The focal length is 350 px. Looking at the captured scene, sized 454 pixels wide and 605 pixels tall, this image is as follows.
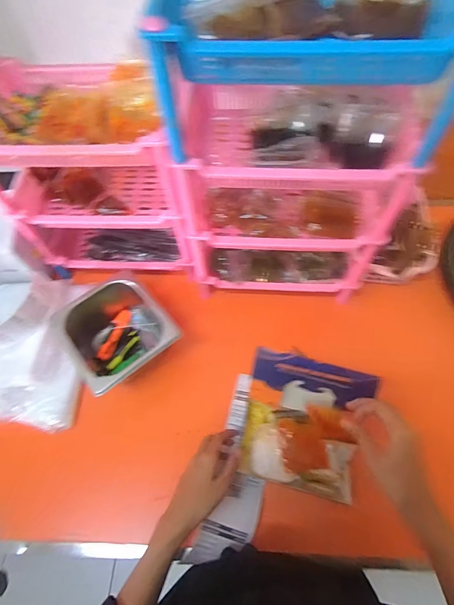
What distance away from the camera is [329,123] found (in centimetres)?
44.9

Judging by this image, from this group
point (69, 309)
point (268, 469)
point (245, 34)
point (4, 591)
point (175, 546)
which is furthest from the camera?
point (4, 591)

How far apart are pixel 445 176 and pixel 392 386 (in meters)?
0.578

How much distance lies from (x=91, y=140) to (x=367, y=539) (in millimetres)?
757

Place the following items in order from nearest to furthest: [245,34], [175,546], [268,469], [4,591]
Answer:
[245,34], [175,546], [268,469], [4,591]

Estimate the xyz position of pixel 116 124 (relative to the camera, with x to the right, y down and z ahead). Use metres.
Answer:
(-0.159, -0.257, 0.500)

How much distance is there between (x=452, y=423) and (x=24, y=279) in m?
0.896

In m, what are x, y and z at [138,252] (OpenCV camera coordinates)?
(-0.187, -0.105, 0.735)

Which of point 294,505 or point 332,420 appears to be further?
point 294,505

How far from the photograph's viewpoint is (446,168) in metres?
0.896

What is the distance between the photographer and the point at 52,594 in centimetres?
121.2

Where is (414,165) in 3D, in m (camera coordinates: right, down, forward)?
(0.210, -0.154, 0.389)

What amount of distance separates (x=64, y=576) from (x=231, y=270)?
1338 mm

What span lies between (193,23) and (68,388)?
22.15 inches

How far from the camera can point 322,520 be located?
0.602 meters

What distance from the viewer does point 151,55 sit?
0.311 metres

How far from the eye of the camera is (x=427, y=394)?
71.0 centimetres

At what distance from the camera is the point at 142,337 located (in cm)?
64.3

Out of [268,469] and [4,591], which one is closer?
[268,469]

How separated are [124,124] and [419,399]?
0.741 metres

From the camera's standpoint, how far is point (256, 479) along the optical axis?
0.539 meters

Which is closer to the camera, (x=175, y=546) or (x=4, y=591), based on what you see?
(x=175, y=546)

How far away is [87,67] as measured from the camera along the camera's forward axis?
26.07 inches
